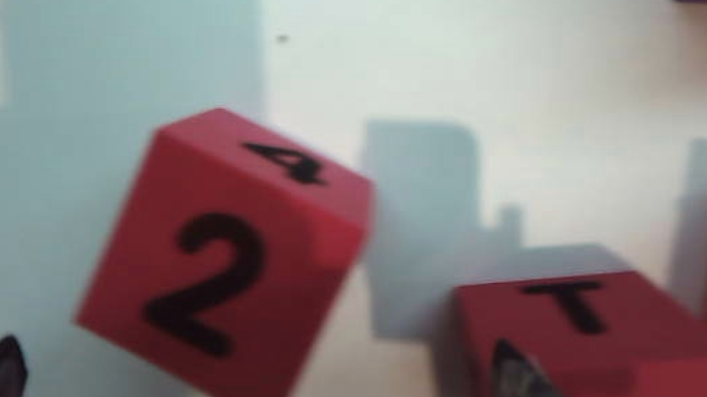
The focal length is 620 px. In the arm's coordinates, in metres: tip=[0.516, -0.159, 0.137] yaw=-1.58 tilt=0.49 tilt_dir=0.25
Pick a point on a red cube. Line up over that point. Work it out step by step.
Red cube: pixel (223, 264)
Where the gripper would land: (294, 286)
Gap right in the picture ≈ -0.016 m
Gap up in the picture ≈ 0.004 m
Picture right, in the arm's axes = (cos(yaw), sin(yaw)) = (cos(-1.58), sin(-1.58)) = (-0.009, -1.000)
Picture up, in the arm's axes = (-sin(yaw), cos(yaw)) = (1.000, -0.009)
Move = gap right · picture right + gap up · picture up = -0.016 · (-0.009, -1.000) + 0.004 · (1.000, -0.009) = (0.004, 0.016) m
New position = tip + move = (0.516, -0.159) + (0.004, 0.016) = (0.520, -0.143) m
Length of the move = √(0.004² + 0.016²) = 0.016 m
Lined up already (within 0.02 m)? 0.016 < 0.02, so yes
